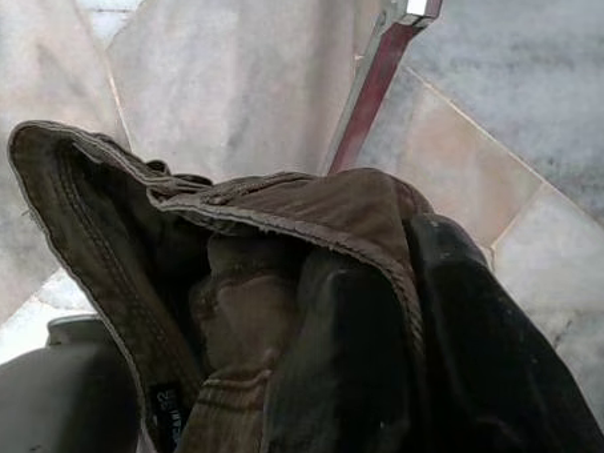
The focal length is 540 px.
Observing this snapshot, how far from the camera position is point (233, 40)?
1.982ft

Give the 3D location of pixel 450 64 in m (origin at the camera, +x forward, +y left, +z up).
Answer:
(0.654, -0.181, 0.197)

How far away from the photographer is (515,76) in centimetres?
67.3

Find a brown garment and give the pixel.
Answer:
(238, 265)

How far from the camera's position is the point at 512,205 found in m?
0.687

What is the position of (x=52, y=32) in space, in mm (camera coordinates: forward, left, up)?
(575, 268, 208)

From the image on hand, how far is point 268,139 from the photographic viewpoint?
0.618 meters

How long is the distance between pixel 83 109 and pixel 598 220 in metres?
0.658

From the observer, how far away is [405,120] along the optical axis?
64.8cm

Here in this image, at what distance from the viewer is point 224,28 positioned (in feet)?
1.974

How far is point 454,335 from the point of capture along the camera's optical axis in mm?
60

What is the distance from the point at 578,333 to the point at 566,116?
11.46 inches

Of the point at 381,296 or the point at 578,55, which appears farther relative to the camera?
the point at 578,55

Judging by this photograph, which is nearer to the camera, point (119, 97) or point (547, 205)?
point (119, 97)

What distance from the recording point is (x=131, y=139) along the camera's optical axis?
59.4 cm

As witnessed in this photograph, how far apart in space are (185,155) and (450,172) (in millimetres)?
321

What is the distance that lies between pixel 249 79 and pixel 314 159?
117 millimetres

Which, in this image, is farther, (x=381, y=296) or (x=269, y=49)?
(x=269, y=49)
